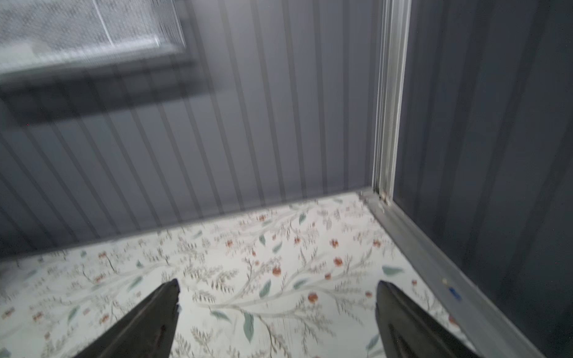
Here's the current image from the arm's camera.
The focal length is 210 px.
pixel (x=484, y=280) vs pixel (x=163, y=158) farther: pixel (x=163, y=158)
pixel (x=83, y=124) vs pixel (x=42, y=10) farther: pixel (x=83, y=124)
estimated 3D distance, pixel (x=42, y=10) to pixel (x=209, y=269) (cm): 43.9
